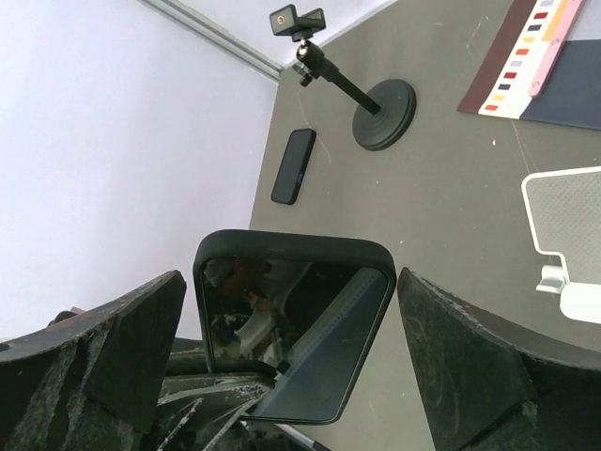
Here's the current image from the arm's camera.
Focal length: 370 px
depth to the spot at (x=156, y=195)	74.0 centimeters
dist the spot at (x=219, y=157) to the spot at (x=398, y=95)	43.8 centimeters
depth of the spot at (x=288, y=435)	54.5 centimeters
